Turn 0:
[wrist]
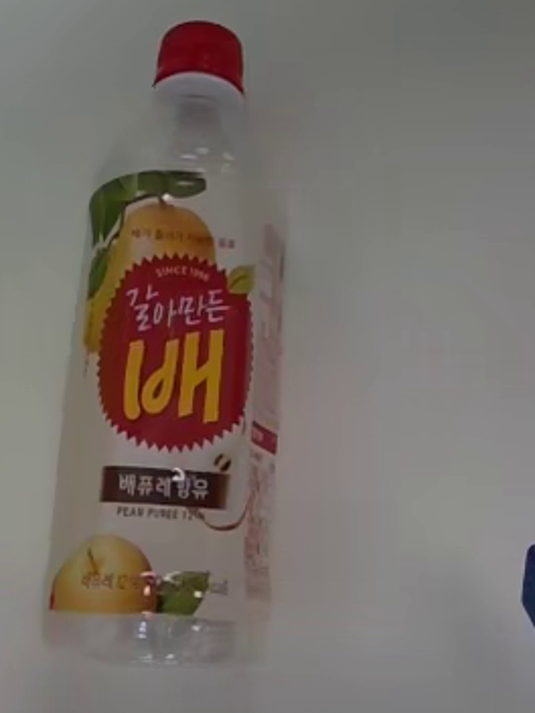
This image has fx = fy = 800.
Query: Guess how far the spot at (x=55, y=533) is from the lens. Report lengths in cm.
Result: approx. 22.9 centimetres
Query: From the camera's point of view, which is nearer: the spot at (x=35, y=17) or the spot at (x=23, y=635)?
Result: the spot at (x=23, y=635)
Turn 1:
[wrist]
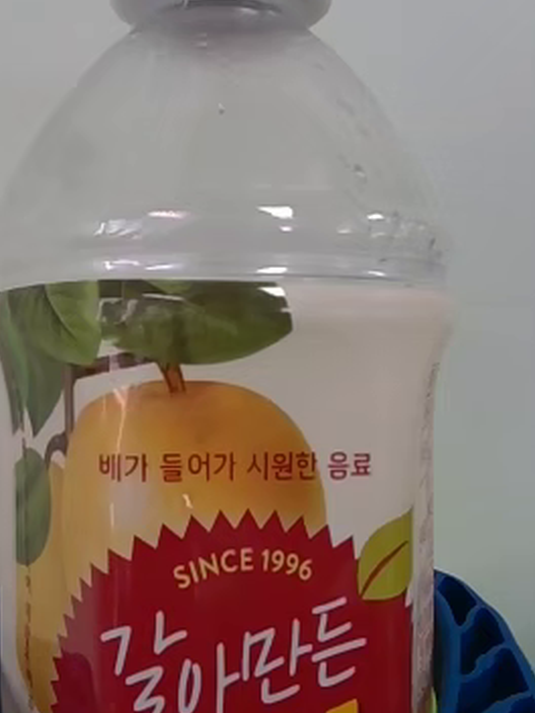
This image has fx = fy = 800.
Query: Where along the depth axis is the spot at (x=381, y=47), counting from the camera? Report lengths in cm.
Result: approx. 34.1 centimetres
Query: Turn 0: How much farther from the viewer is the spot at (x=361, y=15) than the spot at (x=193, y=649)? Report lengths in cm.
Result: approx. 8.8 centimetres
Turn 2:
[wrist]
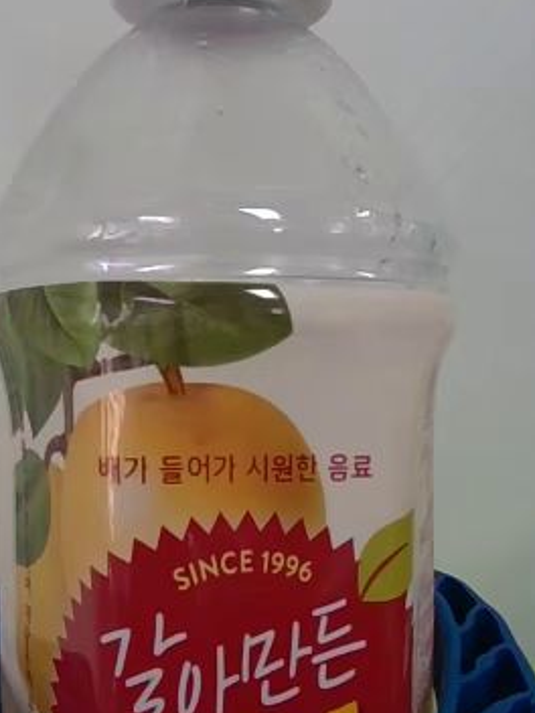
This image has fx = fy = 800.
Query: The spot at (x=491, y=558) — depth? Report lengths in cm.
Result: approx. 36.9 centimetres
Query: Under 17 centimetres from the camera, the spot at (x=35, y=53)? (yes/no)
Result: no
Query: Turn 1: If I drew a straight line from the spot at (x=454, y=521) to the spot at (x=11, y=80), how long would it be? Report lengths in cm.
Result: approx. 28.9 centimetres
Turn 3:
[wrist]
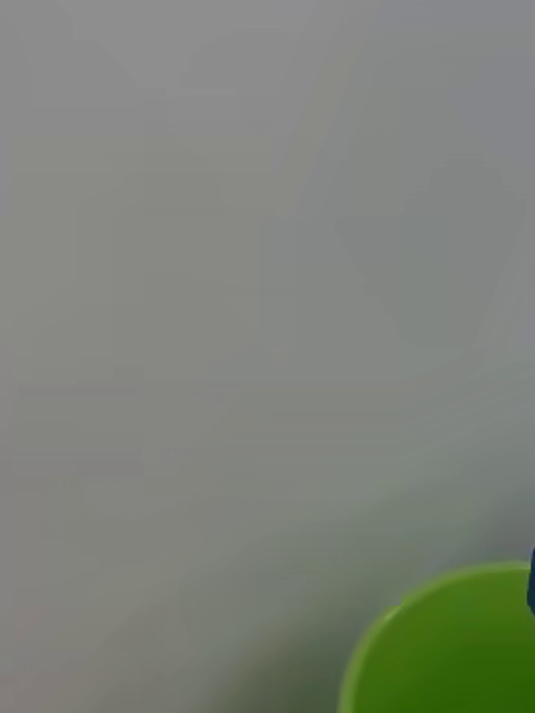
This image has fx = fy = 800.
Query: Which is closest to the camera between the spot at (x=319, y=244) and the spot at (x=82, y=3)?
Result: the spot at (x=82, y=3)
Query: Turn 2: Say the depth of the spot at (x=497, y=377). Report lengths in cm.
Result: approx. 34.7 centimetres
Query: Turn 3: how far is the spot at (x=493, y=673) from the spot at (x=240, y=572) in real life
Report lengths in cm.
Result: approx. 11.8 centimetres
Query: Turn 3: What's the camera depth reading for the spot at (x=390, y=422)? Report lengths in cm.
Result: approx. 39.0 centimetres
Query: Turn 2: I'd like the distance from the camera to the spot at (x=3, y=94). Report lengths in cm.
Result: approx. 26.3 centimetres
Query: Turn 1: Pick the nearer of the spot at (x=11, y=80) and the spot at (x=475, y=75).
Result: the spot at (x=11, y=80)
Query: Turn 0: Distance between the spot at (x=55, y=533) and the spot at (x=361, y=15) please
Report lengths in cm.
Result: approx. 21.6 centimetres
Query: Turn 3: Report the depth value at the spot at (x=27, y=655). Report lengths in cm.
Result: approx. 32.5 centimetres
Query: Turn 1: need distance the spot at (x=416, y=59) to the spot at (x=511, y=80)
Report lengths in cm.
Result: approx. 4.7 centimetres
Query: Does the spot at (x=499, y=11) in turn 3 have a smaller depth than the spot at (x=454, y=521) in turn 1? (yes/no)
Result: yes
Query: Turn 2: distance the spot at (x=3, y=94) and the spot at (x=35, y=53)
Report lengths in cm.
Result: approx. 1.8 centimetres
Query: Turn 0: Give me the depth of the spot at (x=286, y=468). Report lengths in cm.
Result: approx. 26.7 centimetres
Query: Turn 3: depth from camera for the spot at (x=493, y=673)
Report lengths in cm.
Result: approx. 32.4 centimetres
